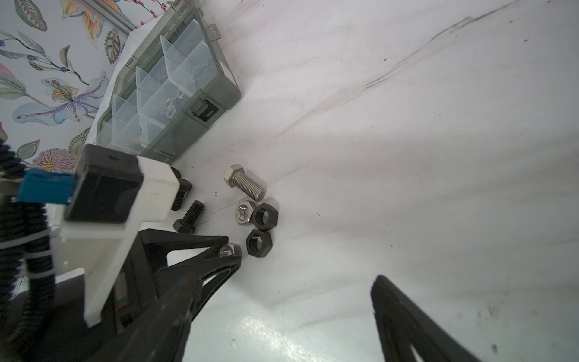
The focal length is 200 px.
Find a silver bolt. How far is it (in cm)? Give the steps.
Position in the image: (236, 177)
Endpoints: (228, 169), (259, 200)
Apparent span = √((259 - 228)² + (200 - 169)²) = 44 px
True span ≈ 5.1 cm
Distance = focal length × true span / apparent span = 200 × 5.1 / 44 = 23.2 cm
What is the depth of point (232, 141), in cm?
27.8
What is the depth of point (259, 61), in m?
0.293
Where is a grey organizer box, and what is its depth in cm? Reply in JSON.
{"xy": [175, 89], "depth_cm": 30.3}
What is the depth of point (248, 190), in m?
0.223
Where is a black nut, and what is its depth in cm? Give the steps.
Position in the image: (258, 249)
Endpoints: (246, 243), (272, 243)
Apparent span = 272 - 246 = 26 px
True span ≈ 2.7 cm
Distance = focal length × true span / apparent span = 200 × 2.7 / 26 = 20.8 cm
